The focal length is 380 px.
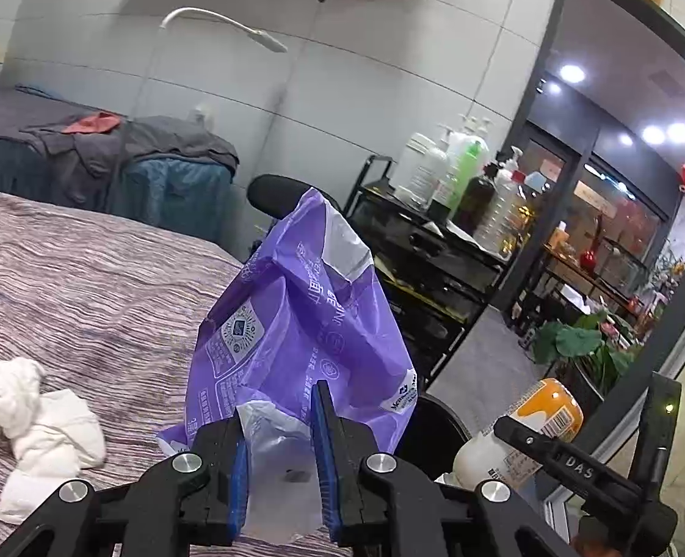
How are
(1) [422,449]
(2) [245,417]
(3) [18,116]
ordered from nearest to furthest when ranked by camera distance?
1. (2) [245,417]
2. (1) [422,449]
3. (3) [18,116]

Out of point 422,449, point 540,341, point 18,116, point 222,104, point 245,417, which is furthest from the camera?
point 540,341

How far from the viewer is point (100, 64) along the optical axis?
4.308 ft

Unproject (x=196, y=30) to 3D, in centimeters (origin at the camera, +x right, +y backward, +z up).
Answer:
(-53.6, -117.4, 100.7)

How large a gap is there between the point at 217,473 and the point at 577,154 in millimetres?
4645

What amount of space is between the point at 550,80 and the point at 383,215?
411.3 centimetres

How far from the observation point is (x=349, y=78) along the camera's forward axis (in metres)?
1.110

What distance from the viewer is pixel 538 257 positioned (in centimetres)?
388.3

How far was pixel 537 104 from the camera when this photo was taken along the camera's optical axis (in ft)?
11.410

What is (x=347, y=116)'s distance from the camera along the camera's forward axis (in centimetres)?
114.8

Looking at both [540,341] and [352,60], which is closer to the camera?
[352,60]

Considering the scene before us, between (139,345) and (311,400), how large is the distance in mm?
226

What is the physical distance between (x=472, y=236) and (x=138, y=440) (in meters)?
0.704

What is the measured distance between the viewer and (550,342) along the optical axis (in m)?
1.814

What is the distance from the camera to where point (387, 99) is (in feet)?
3.614

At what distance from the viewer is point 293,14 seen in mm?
1081

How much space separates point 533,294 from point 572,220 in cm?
99.4

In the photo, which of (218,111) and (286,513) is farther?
(218,111)

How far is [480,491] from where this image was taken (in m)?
0.068

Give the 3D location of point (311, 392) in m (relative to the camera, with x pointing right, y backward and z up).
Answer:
(-0.009, -0.114, -0.036)

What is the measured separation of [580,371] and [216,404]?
2.023m

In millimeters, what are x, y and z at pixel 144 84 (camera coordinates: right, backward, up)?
(-799, -1270, 841)

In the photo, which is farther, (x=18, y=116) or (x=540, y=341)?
(x=540, y=341)
